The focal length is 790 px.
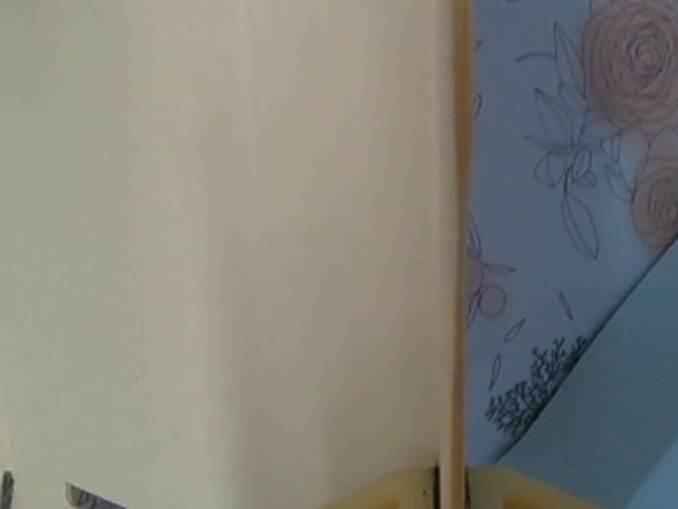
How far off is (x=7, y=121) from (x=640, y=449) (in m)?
0.154

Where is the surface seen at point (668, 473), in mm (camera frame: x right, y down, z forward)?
(78, 52, 179)

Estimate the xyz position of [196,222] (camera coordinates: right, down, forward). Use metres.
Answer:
(-0.024, -0.006, 0.138)

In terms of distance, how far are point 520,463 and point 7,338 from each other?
127mm

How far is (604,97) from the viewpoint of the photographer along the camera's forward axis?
0.201 meters

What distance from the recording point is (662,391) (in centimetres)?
18.8

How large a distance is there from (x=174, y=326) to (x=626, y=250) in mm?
131

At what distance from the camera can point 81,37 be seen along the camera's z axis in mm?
141

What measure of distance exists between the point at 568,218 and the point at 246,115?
0.358ft

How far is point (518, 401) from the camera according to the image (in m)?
0.213

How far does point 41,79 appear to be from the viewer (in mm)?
146

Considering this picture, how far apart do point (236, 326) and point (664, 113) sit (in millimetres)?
139

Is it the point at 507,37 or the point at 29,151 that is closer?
the point at 29,151

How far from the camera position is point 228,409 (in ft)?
0.462

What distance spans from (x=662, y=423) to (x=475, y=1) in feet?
0.366

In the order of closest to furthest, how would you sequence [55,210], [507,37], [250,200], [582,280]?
[250,200]
[55,210]
[507,37]
[582,280]

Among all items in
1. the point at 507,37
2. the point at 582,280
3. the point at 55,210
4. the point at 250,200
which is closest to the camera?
the point at 250,200

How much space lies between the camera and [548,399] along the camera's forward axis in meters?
0.216

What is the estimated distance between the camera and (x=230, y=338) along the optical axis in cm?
13.9

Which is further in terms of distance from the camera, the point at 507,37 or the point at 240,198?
the point at 507,37

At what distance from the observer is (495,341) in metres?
0.207

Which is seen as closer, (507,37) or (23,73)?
(23,73)

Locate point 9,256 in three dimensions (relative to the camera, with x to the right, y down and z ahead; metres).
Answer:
(-0.062, 0.000, 0.159)
